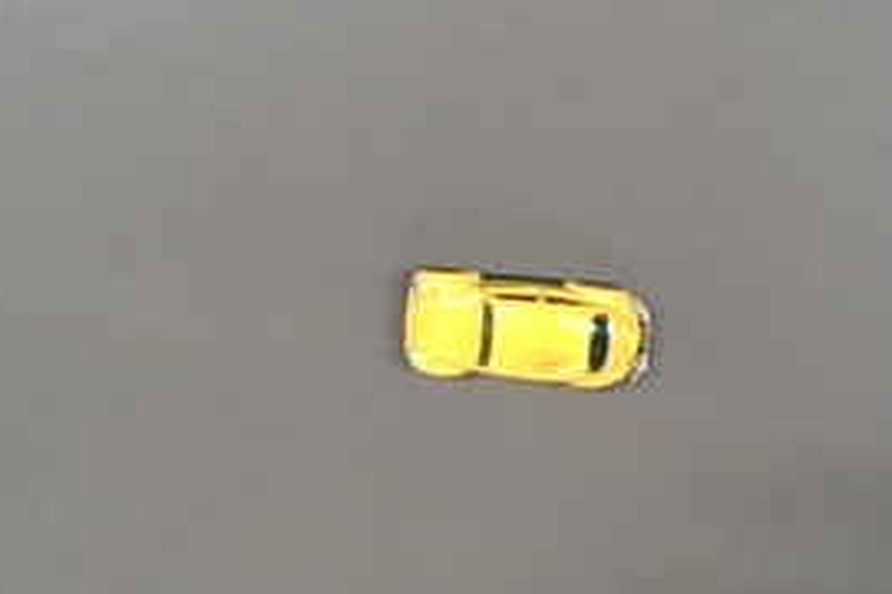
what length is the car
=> Somewhere around 109 mm.
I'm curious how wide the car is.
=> Somewhere near 46 mm.
